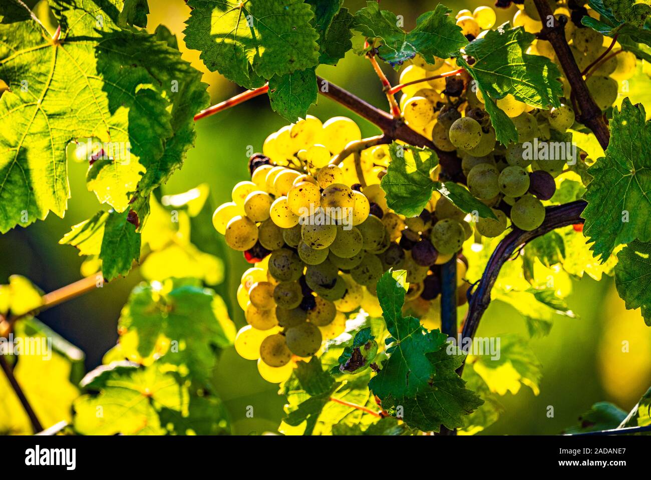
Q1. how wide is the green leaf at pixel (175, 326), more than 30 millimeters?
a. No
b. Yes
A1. b. Yes

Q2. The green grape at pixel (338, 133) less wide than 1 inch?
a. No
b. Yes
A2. b. Yes

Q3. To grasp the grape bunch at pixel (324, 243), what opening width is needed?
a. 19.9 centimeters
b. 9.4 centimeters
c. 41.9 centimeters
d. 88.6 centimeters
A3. b. 9.4 centimeters

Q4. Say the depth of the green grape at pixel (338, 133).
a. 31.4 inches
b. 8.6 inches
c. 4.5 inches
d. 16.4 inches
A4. d. 16.4 inches

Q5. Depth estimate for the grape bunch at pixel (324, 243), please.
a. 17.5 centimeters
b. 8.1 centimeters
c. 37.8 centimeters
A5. c. 37.8 centimeters

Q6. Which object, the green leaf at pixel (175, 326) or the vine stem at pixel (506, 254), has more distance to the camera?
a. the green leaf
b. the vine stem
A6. a. the green leaf

